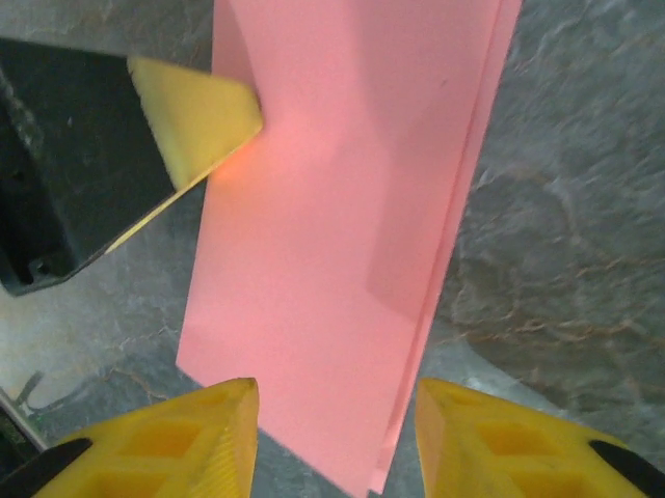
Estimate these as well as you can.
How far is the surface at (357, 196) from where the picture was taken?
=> About 120 mm.
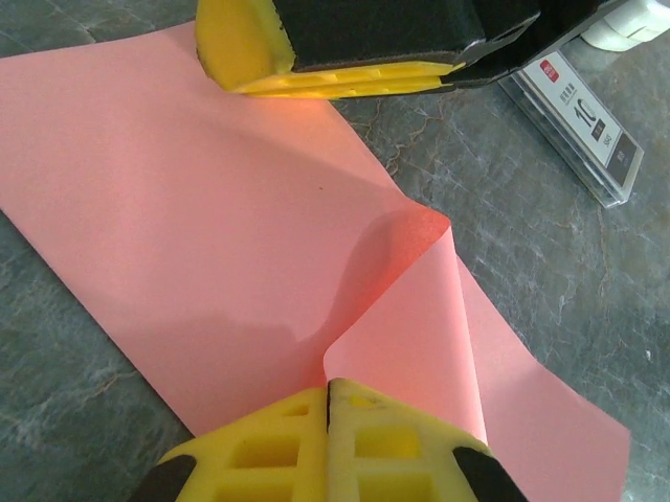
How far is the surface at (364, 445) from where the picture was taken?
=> About 69 mm.
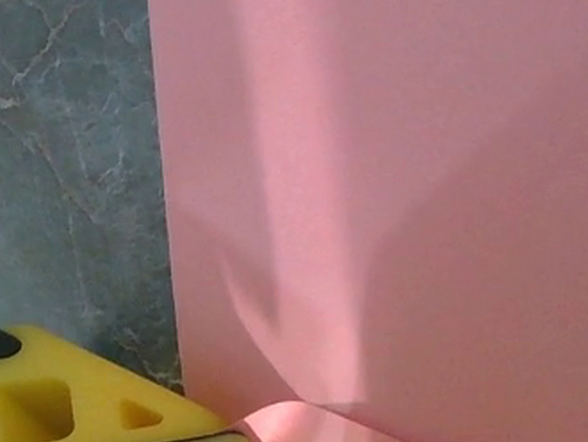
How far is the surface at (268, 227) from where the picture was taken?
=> About 101 mm.
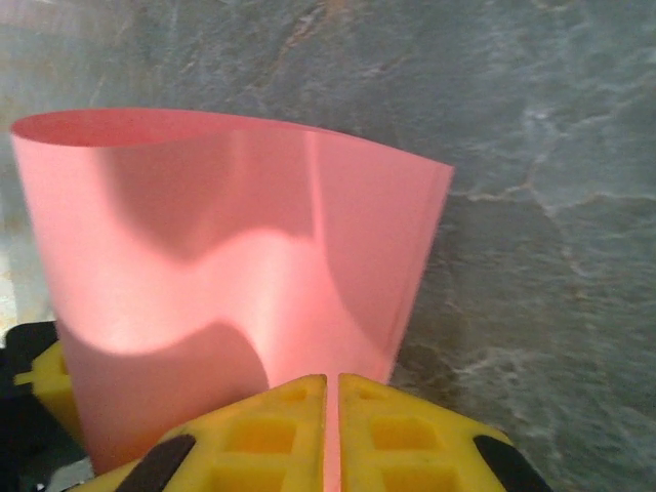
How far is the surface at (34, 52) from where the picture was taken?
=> About 277 mm.
